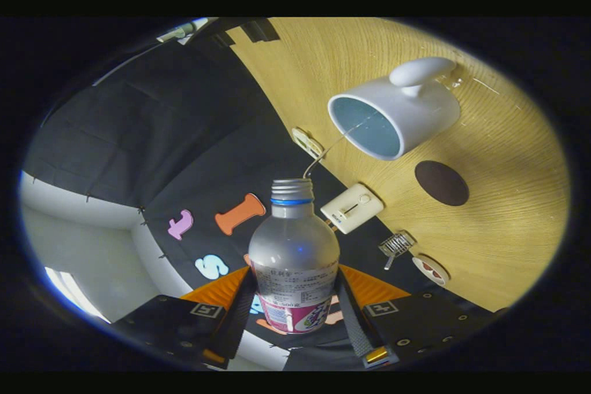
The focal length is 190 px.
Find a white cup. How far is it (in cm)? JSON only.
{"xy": [403, 105], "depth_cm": 7.5}
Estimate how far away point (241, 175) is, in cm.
80.9
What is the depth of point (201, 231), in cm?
85.3
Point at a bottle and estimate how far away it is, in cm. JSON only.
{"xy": [295, 248], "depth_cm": 10.3}
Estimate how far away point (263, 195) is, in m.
0.805
